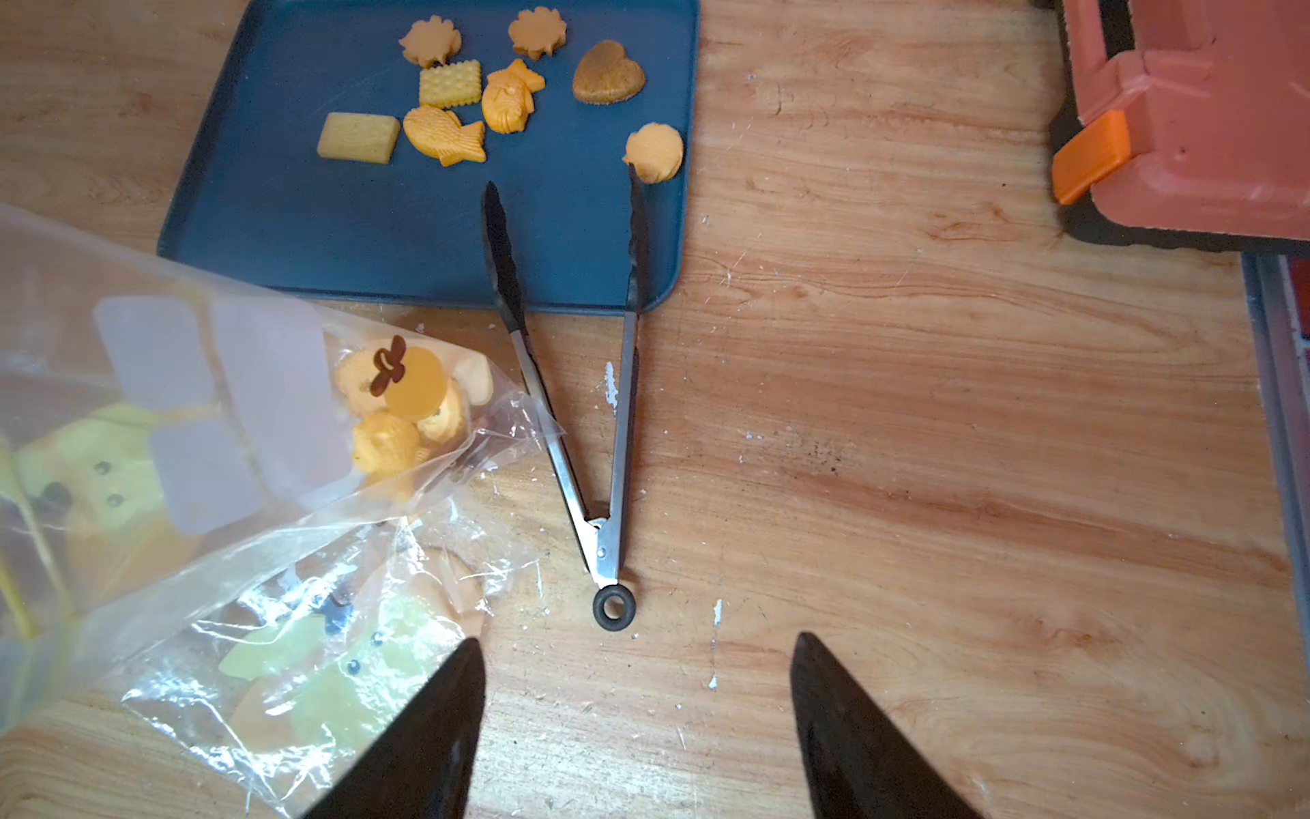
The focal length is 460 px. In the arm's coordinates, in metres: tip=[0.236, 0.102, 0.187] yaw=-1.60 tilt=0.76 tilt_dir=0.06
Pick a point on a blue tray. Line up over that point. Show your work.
Blue tray: pixel (288, 220)
Spot straight below the gripper: (667, 588)
Error right in the picture ≈ -0.279 m
Error up in the picture ≈ 0.234 m
Picture right, in the arm's axes = (cos(yaw), sin(yaw)) = (cos(-1.60), sin(-1.60)) = (-0.029, -1.000)
Picture up, in the arm's axes = (-sin(yaw), cos(yaw)) = (1.000, -0.029)
Move = error right × picture right + error up × picture up = -0.279 × (-0.029, -1.000) + 0.234 × (1.000, -0.029) = (0.242, 0.272) m
New position = tip + move = (0.236, 0.102) + (0.242, 0.272) = (0.478, 0.374) m
Length of the move = √(0.242² + 0.272²) = 0.364 m
Already lined up (within 0.02 m)? 0.364 ≥ 0.02, so no
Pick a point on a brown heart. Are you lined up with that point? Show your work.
Brown heart: pixel (607, 78)
Spot straight below the gripper: (667, 588)
Error right in the picture ≈ -0.042 m
Error up in the picture ≈ 0.325 m
Picture right, in the arm's axes = (cos(yaw), sin(yaw)) = (cos(-1.60), sin(-1.60)) = (-0.029, -1.000)
Picture up, in the arm's axes = (-sin(yaw), cos(yaw)) = (1.000, -0.029)
Move = error right × picture right + error up × picture up = -0.042 × (-0.029, -1.000) + 0.325 × (1.000, -0.029) = (0.326, 0.033) m
New position = tip + move = (0.236, 0.102) + (0.326, 0.033) = (0.562, 0.135) m
Length of the move = √(0.326² + 0.033²) = 0.328 m
Lined up (within 0.02 m)? 0.328 ≥ 0.02, so no
